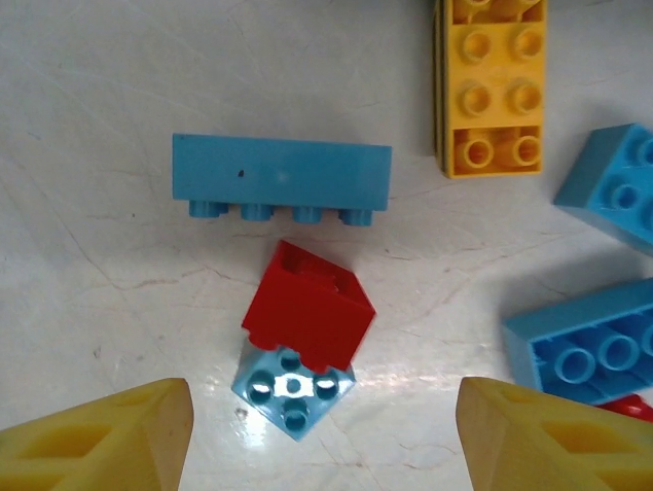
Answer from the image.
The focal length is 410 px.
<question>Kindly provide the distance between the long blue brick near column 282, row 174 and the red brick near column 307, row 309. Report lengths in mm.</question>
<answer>Approximately 40 millimetres.</answer>
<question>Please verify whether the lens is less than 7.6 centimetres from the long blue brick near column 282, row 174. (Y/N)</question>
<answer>N</answer>
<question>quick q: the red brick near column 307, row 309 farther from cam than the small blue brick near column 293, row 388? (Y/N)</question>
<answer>N</answer>
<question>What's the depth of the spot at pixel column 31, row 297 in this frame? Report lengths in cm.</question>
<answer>15.0 centimetres from the camera.</answer>
